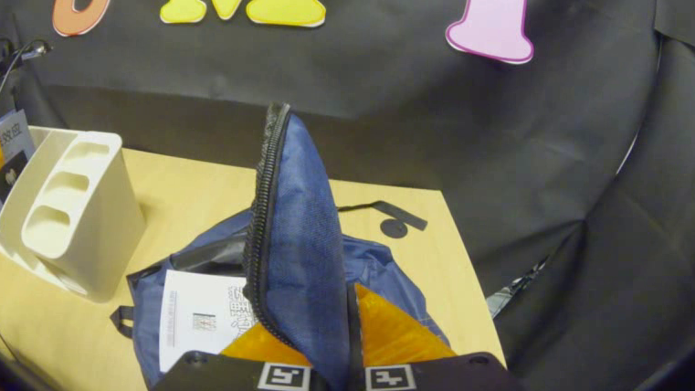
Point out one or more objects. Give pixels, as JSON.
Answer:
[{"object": "bookshelf", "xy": [71, 216]}, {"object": "held book", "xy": [11, 132]}]

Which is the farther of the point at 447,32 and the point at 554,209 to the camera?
the point at 554,209

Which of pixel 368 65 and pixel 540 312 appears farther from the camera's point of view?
pixel 540 312

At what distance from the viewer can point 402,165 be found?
2.258ft

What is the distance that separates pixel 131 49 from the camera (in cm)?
48.4

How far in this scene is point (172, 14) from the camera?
448 mm

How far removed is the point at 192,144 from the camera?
0.657 meters

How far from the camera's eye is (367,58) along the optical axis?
51.3 cm

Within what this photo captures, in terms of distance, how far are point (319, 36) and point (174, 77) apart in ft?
1.115

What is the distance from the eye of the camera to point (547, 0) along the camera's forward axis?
370 mm

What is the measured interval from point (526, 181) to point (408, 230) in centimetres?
35.7

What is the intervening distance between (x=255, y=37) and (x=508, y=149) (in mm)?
618

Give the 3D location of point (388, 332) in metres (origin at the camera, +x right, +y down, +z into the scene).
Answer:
(0.015, 0.057, 0.099)

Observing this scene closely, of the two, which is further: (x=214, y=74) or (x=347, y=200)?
(x=347, y=200)

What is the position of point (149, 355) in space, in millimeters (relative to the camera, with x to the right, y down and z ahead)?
(-233, 225, 249)

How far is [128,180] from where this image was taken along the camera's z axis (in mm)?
408

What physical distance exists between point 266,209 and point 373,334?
64 mm

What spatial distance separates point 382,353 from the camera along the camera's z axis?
8.5cm
